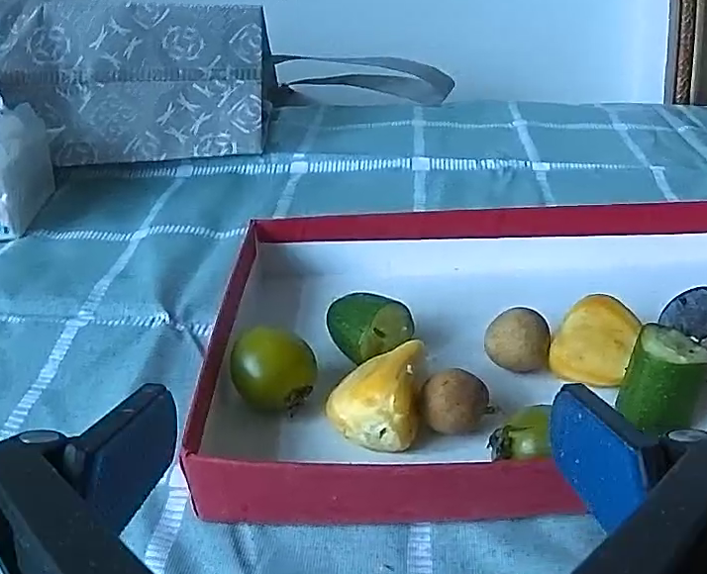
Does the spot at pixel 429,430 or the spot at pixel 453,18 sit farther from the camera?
spot at pixel 453,18

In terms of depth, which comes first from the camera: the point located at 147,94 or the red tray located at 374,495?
red tray

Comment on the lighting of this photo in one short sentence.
The scene is lit softly, with a cool bluish cast.

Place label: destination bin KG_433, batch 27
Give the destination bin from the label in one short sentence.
The destination bin is KG_433.

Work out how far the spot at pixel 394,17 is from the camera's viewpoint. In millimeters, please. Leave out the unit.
797

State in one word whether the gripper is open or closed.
Open

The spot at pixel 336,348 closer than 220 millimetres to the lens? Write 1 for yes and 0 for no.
0

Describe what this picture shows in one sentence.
A gripper reaches toward a shallow red-rimmed box holding green, yellow and brown produce, set on a blue-green checked cloth with a patterned grey bag behind it.

